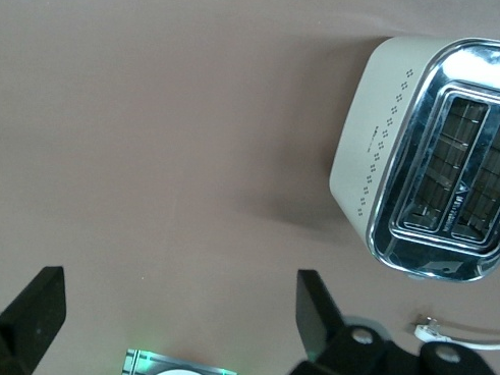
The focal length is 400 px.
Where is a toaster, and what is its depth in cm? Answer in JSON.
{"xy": [437, 158], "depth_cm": 40.9}
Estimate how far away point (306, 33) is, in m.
0.530
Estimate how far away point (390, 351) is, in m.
0.101
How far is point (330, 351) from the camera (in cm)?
10.0
